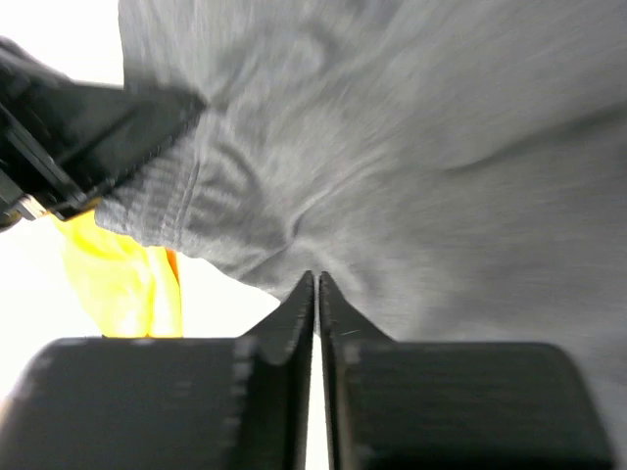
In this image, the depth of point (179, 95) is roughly 22.4 cm.
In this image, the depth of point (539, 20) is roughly 14.2 cm.
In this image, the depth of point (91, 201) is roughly 21.2 cm.
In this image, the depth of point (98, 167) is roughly 21.7 cm.
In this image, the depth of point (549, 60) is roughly 14.2 cm.
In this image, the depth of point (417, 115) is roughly 17.9 cm.
